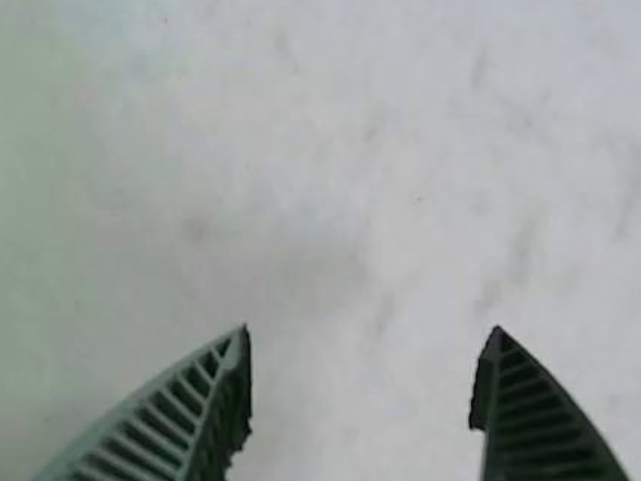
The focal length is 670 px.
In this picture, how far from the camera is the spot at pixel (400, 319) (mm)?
171 millimetres

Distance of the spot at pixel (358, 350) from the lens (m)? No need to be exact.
0.17 metres

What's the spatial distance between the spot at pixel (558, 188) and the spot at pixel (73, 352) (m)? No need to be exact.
0.13 metres

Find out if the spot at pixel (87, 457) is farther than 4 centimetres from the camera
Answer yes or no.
Yes

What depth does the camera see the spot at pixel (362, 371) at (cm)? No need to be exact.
17 centimetres

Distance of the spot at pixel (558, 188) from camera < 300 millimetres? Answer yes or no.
Yes

